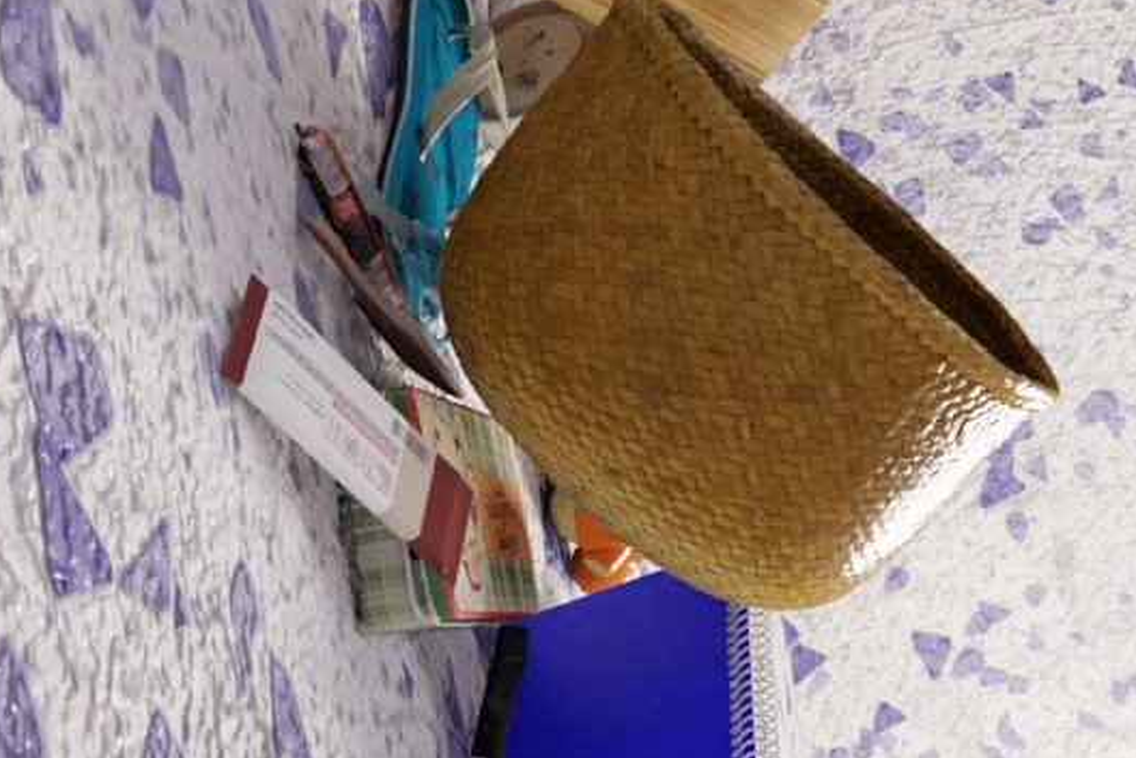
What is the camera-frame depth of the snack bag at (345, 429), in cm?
84.3
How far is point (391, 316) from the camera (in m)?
0.949
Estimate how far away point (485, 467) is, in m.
0.968
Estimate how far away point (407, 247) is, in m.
1.010
